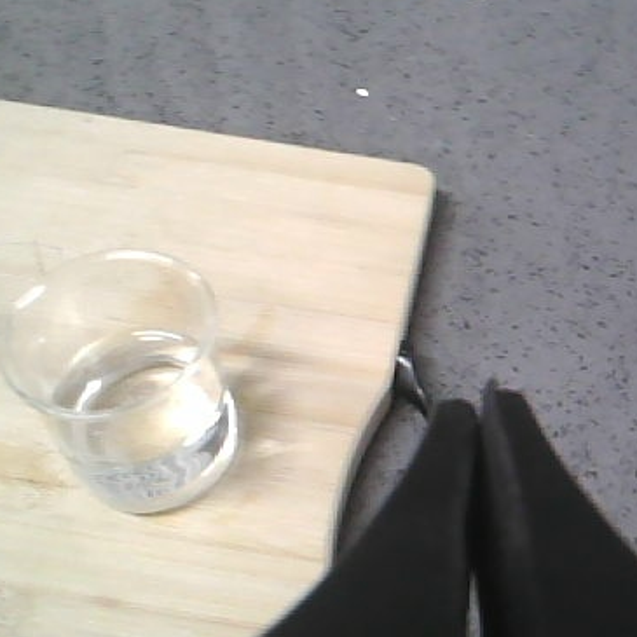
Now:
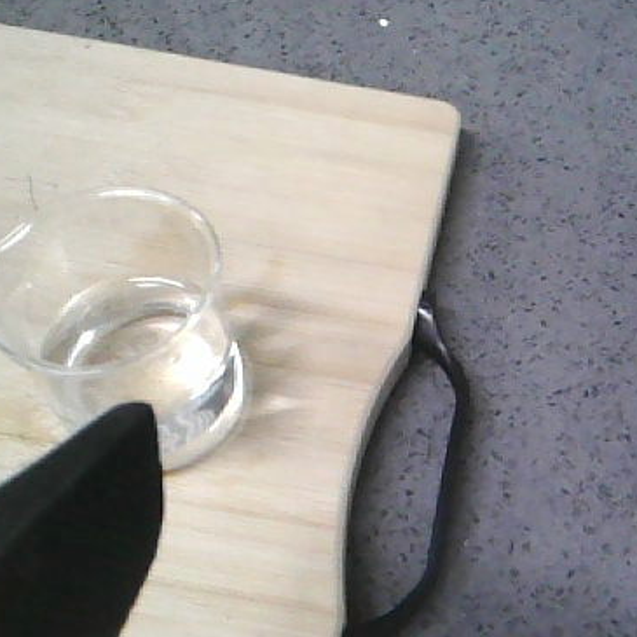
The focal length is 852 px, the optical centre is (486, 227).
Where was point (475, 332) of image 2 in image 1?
[452, 378]
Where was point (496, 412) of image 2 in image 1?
hidden
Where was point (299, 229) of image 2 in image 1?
[286, 285]
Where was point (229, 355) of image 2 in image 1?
[223, 402]
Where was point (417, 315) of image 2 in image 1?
[397, 362]
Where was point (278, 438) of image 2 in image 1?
[268, 479]
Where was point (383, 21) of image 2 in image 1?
[362, 91]
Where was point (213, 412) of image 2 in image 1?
[209, 455]
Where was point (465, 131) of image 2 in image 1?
[439, 192]
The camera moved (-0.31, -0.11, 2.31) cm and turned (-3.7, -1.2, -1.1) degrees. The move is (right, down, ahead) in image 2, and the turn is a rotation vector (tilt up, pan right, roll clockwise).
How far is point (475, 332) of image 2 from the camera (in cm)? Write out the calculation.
Match in image 1: (452, 378)
Lens distortion: small
With the camera's turn undone = (452, 378) rotated by (3.7, 1.2, 1.1) degrees = (468, 321)
Disparity in y = 321 - 332 = -11 px
Pixels from centre = 321 - 227 = 94 px
Depth = (focal length * move down - pixels from centre * move ahead) / disparity = (852 * (-0.11) - 94 * 2.31) / (-11) = (-93.72 - 217.14) / (-11) = -310.86 / (-11) = 28.3 cm
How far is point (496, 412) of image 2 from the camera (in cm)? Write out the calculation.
Match in image 1: hidden, so can't triangulate
Estimated depth: about 25.7 cm
